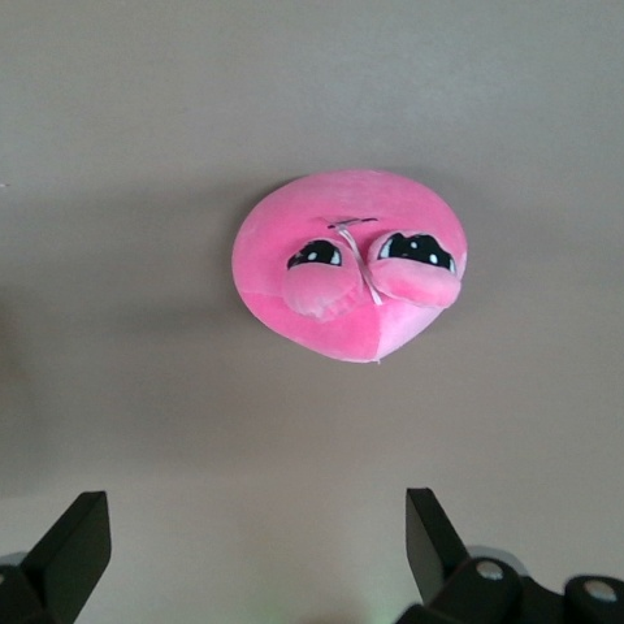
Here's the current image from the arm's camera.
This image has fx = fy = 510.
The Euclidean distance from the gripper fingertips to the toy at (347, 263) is 0.167 metres.
